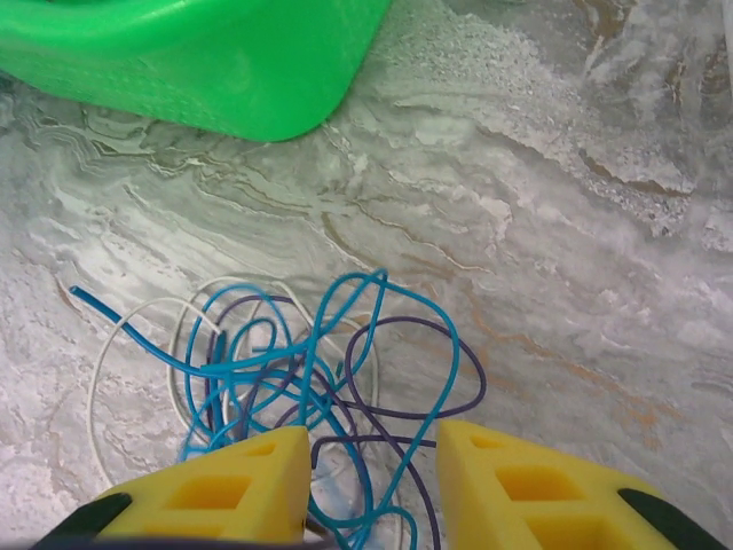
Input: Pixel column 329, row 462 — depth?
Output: about 153 mm
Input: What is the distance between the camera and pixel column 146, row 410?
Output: about 176 mm
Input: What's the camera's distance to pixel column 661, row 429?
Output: about 134 mm
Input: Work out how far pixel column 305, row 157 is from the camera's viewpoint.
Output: about 201 mm
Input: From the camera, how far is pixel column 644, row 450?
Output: about 133 mm
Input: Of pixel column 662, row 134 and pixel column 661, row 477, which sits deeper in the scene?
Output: pixel column 662, row 134
